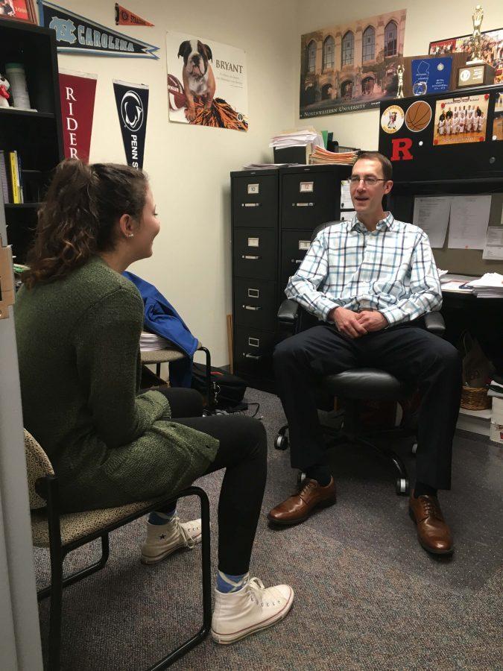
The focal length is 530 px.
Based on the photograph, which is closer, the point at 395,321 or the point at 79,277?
the point at 79,277

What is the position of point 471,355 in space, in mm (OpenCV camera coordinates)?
(1111, 100, 2691)

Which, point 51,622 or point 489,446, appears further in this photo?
point 489,446

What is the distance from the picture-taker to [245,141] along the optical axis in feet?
11.3

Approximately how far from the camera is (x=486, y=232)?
2781 millimetres

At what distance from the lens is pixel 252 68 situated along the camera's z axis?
3.39 metres

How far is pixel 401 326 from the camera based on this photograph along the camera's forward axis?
7.03 ft

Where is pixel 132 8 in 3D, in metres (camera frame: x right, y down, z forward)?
(-0.61, -1.66, 2.71)

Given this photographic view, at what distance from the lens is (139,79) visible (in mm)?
2824

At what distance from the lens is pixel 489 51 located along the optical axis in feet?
9.05

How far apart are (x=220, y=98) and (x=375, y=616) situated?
2875 millimetres

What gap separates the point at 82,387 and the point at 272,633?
0.85m

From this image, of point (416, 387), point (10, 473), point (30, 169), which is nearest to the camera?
point (10, 473)

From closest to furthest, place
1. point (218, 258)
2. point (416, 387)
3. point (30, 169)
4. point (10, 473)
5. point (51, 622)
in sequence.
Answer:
point (10, 473) < point (51, 622) < point (416, 387) < point (30, 169) < point (218, 258)

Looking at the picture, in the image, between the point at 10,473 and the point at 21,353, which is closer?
the point at 10,473

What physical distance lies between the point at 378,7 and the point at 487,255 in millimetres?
1628

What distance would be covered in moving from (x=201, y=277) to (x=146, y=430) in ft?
7.38

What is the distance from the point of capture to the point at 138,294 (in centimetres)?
106

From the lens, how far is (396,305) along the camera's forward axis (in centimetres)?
213

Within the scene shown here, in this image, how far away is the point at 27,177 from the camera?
93.7 inches

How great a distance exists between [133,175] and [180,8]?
225 centimetres

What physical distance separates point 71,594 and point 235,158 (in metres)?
2.67

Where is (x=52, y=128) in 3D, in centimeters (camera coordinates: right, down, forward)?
(-85, -89, 228)
